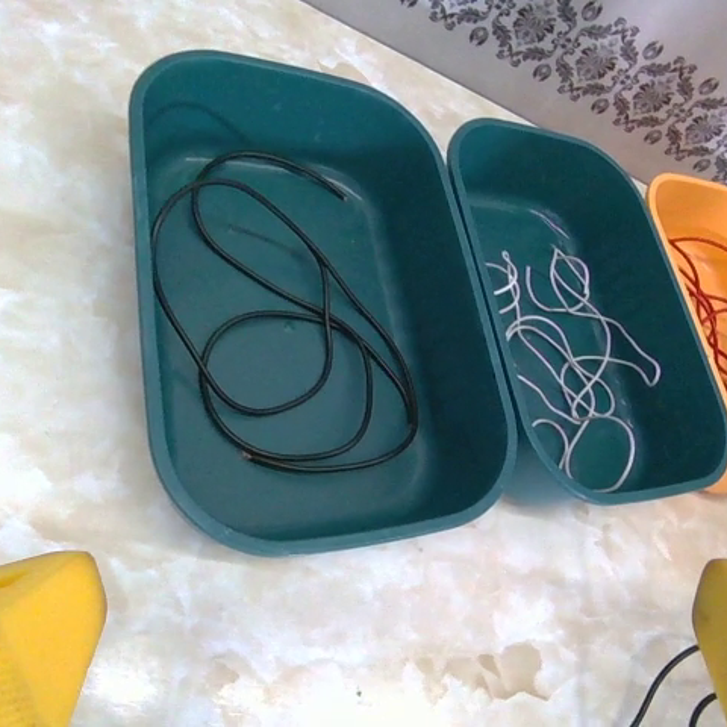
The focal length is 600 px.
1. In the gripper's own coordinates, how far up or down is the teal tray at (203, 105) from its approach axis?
60 mm up.
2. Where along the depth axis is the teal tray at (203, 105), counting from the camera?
309 mm.
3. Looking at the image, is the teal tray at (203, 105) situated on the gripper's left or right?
Left.
